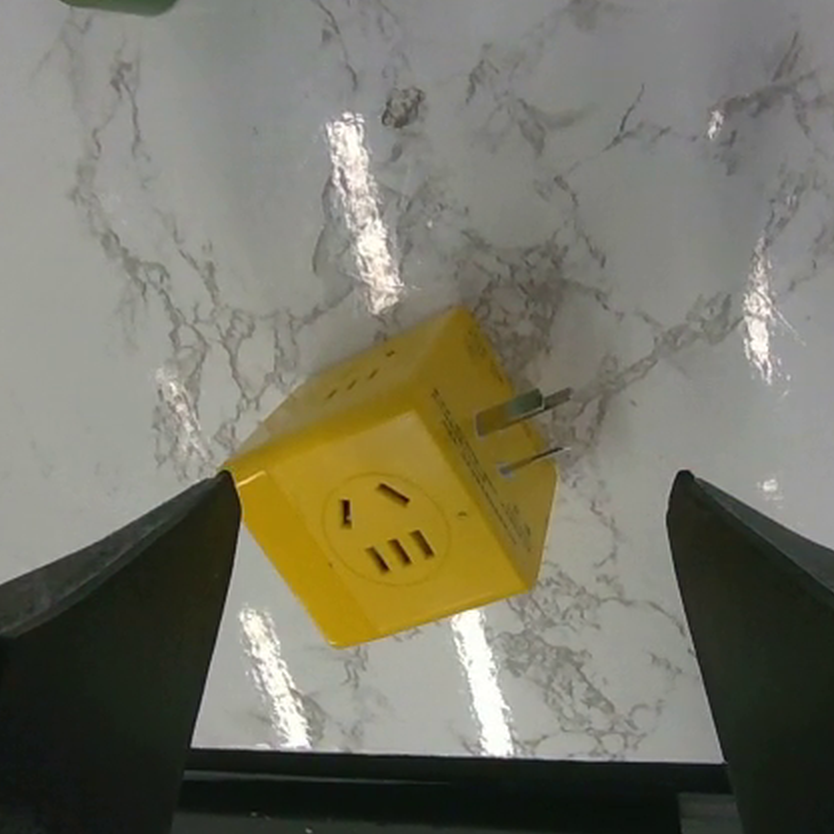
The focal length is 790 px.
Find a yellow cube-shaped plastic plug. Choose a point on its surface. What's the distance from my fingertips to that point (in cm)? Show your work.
Where the fingertips would meet: pixel (450, 497), depth ≈ 14.9 cm
Yellow cube-shaped plastic plug: pixel (395, 529), depth ≈ 18.1 cm
Ahead = object depth - fingertip depth = 18.1 - 14.9 = 3.2 cm
Right of the fingertips ≈ -1.3 cm
Down from the fingertips ≈ 1.2 cm
Total distance = √(ahead² + right² + down²) = √(3.2² + (-1.3)² + 1.2²) = 3.7 cm
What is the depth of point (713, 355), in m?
0.210
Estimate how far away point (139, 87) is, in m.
0.214
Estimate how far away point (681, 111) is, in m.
0.188
